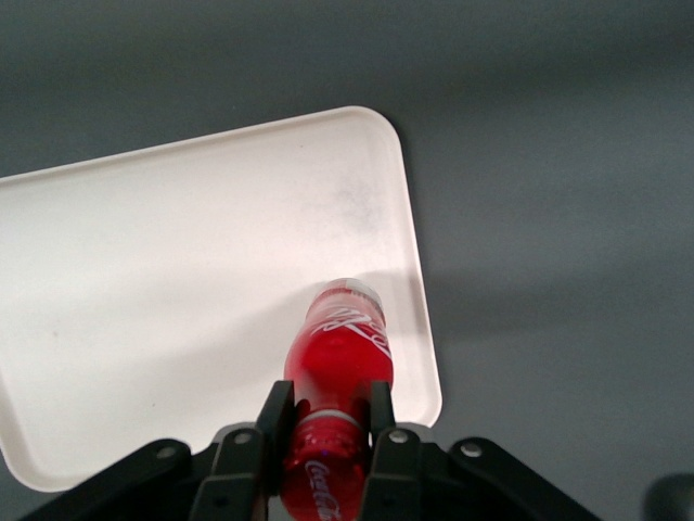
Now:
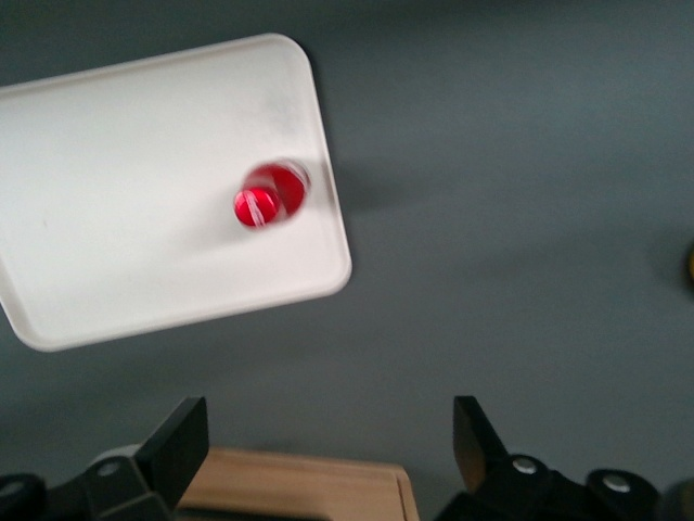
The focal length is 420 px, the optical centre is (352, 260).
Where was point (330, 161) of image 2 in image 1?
[420, 267]
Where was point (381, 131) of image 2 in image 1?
[491, 230]
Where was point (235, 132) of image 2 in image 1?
[297, 229]
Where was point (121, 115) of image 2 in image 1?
[156, 206]
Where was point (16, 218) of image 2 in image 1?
[23, 328]
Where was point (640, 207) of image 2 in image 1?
out of view
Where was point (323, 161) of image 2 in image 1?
[412, 270]
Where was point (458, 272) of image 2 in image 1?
[589, 417]
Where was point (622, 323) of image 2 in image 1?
out of view
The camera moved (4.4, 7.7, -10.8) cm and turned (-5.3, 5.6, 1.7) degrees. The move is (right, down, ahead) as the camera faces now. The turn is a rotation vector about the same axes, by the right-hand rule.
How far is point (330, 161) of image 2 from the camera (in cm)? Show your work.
In image 1: (420, 267)
Lens distortion: small
Without the rotation = (420, 267) rotated by (5.3, -5.6, -1.7) degrees = (378, 227)
Disparity in y = 227 - 161 = 66 px
Pixels from centre = 227 - 260 = -33 px
Depth = (focal length * move down - pixels from centre * move ahead) / disparity = (420 * 7.7 - (-33) * (-10.8)) / 66 = (3234 - 356.4) / 66 = 2877.6 / 66 = 43.6 cm
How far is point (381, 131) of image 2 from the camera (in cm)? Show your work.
In image 1: (491, 230)
Lens distortion: small
Without the rotation = (491, 230) rotated by (5.3, -5.6, -1.7) degrees = (447, 188)
Disparity in x = 447 - 381 = 66 px
Pixels from centre = 447 - 352 = 95 px
Depth = (focal length * move right - pixels from centre * move ahead) / disparity = (420 * 4.4 - 95 * (-10.8)) / 66 = (1848 - (-1026)) / 66 = 2874 / 66 = 43.5 cm
